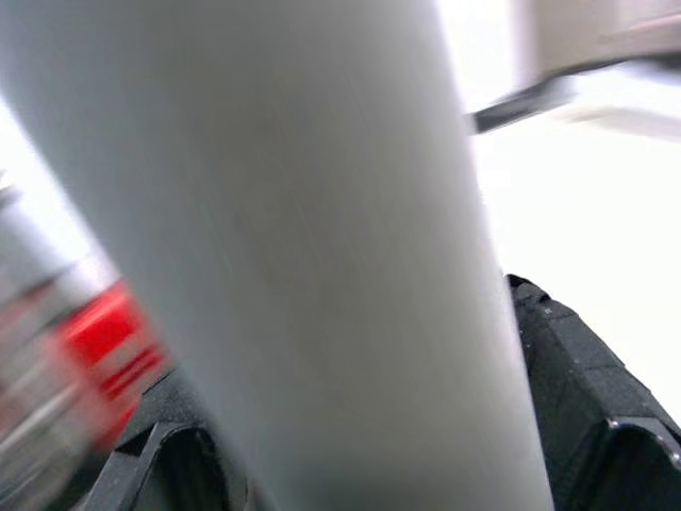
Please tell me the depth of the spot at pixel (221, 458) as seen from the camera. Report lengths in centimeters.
6.5 cm
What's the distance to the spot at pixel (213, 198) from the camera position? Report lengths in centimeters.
4.4 cm
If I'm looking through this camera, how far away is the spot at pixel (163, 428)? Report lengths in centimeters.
6.2 cm
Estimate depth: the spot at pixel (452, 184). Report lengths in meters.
0.050 m
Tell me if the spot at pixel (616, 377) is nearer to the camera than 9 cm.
yes
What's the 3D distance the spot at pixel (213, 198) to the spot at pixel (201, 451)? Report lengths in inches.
1.6 in
